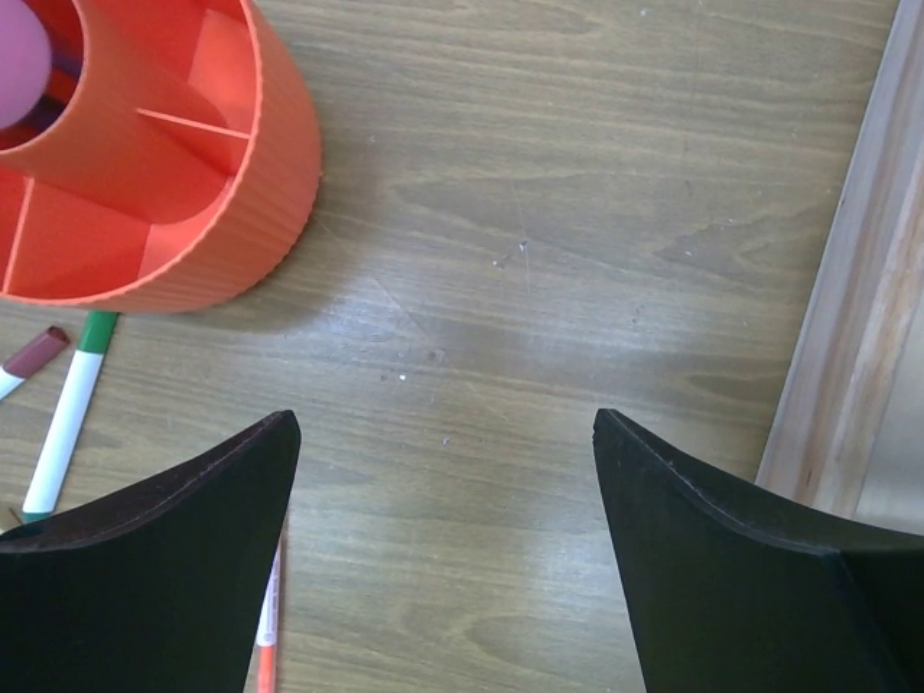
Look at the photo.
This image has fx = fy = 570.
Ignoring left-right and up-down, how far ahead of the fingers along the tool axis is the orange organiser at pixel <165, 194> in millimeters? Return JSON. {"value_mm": 115}
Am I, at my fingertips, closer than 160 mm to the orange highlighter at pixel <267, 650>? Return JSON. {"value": false}
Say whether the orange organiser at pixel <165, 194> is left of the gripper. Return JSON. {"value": true}
